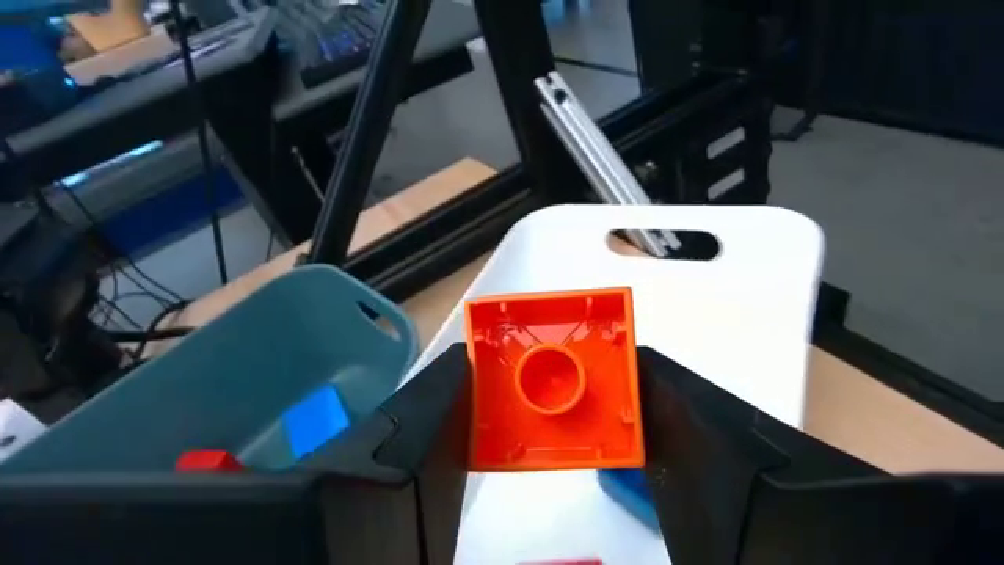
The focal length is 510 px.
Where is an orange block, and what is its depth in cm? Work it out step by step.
Pixel: (556, 415)
Endpoints: (551, 294), (557, 469)
Size in the image = √((557 - 551)² + (469 - 294)²) = 175 px
True size ≈ 2.9 cm
Distance = focal length · true size / size in the image = 510 · 2.9 / 175 = 8.5 cm
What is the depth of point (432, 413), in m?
0.074
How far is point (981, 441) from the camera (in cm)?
19.6
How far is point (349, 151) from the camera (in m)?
0.318
